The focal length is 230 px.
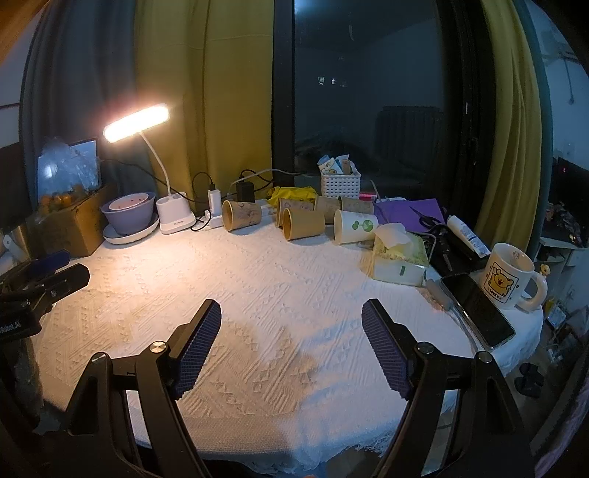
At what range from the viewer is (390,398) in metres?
0.182

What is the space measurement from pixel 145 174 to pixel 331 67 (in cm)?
64.1

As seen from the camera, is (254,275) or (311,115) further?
(311,115)

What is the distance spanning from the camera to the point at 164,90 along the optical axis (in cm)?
39.4

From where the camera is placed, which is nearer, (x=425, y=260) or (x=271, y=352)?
(x=271, y=352)

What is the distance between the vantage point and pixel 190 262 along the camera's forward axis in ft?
1.353

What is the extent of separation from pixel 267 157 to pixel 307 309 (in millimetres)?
437

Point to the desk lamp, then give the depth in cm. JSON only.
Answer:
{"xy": [175, 221], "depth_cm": 55.4}

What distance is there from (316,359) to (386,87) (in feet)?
2.852

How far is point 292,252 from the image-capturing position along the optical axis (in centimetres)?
44.6

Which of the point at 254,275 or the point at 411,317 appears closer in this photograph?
the point at 411,317

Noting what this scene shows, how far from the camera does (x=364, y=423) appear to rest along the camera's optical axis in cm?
16.3

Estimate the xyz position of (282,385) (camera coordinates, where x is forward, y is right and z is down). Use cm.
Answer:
(20.7, -1.1, 15.5)

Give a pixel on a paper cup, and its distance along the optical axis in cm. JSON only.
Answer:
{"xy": [240, 215], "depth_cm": 51.1}

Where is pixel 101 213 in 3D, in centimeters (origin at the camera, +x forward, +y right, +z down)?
(45.7, -52.7, -7.6)

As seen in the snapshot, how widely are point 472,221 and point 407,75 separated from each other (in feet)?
2.335

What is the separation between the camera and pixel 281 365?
23.1 cm

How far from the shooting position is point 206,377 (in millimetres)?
209

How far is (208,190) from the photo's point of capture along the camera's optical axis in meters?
0.559
